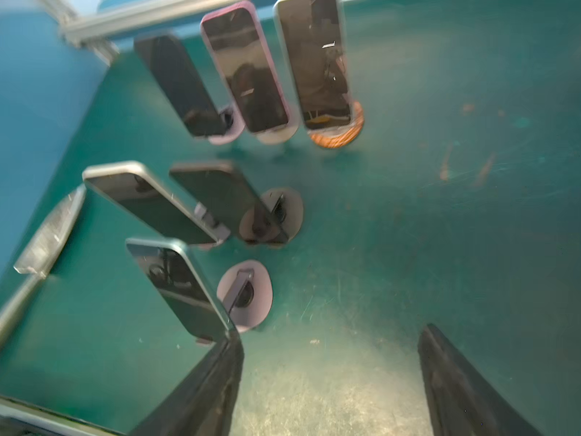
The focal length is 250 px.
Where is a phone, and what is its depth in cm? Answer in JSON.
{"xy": [230, 28], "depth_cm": 30.0}
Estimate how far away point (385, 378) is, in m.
0.263
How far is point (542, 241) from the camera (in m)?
0.272
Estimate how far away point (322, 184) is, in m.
0.366
